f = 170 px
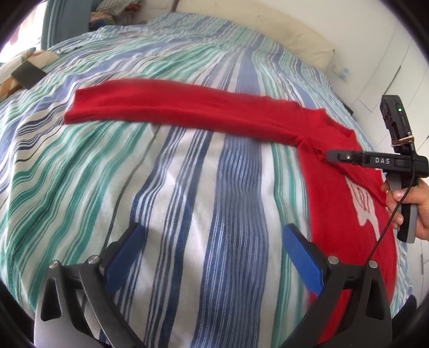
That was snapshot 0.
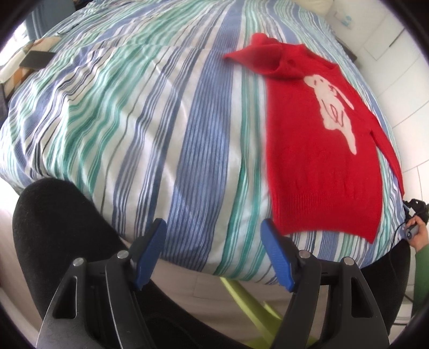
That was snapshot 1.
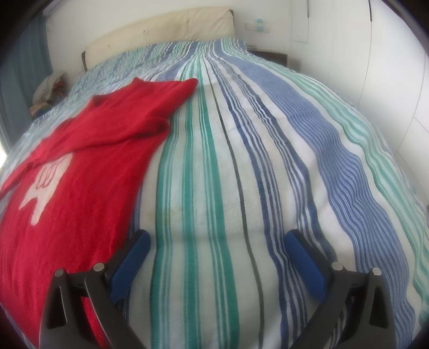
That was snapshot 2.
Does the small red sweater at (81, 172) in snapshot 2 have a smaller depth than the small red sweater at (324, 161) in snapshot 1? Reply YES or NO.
YES.
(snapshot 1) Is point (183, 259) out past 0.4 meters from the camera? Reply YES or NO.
NO.
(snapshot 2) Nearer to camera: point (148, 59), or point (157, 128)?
point (157, 128)
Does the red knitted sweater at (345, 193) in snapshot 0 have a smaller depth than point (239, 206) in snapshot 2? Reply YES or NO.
NO.
